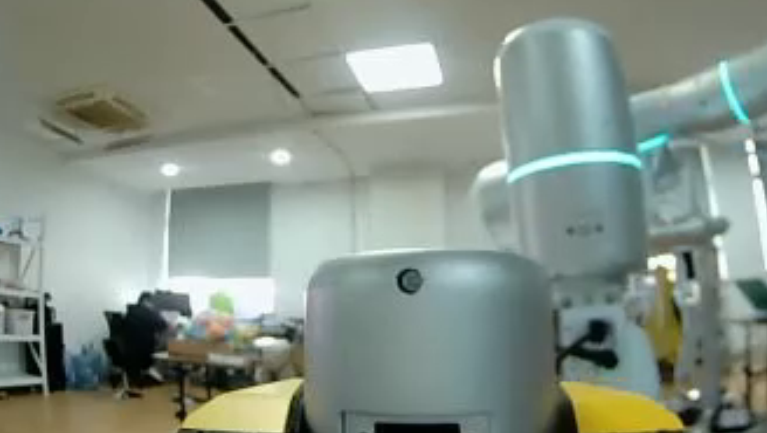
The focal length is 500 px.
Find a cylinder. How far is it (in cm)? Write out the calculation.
Position in the image: (562, 87)
Endpoints: (508, 159), (635, 142)
Size in pixels = √((635 − 508)² + (159 − 142)²) = 128 px
Actual size ≈ 9.0 cm
Depth = focal length × actual size ÷ size in pixels = 500 × 9.0 ÷ 128 = 35.2 cm
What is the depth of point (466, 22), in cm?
304.1
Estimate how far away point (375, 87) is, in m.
3.800
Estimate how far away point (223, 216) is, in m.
5.247
